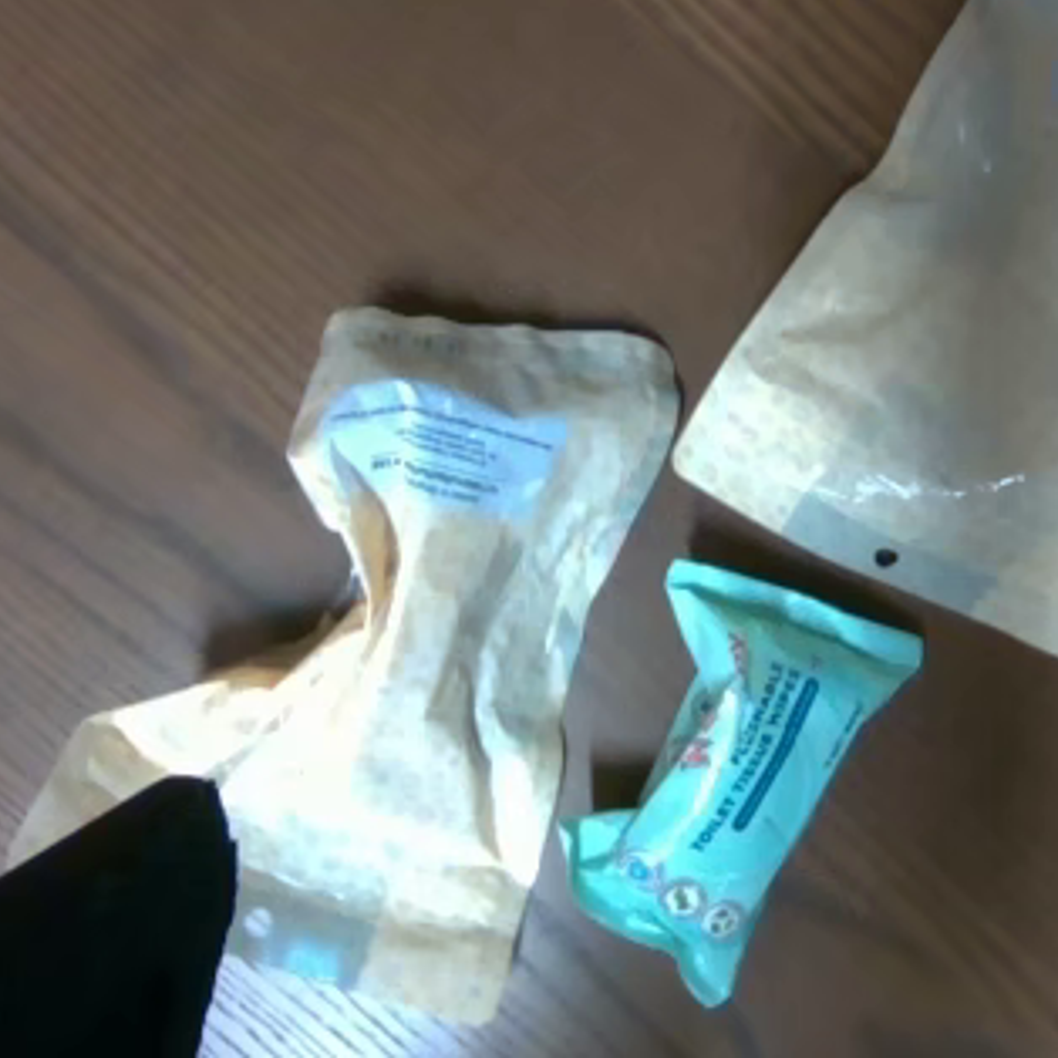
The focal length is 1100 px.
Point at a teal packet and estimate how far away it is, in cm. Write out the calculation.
Position in the image: (675, 857)
Opposite edges: (615, 930), (806, 597)
Size in the image = √((806 - 615)² + (930 - 597)²) = 384 px
Actual size ≈ 11.9 cm
Depth = focal length × actual size / size in the image = 1100 × 11.9 / 384 = 34.1 cm
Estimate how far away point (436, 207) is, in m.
0.370
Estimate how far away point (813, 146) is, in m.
0.371
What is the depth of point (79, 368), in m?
0.367
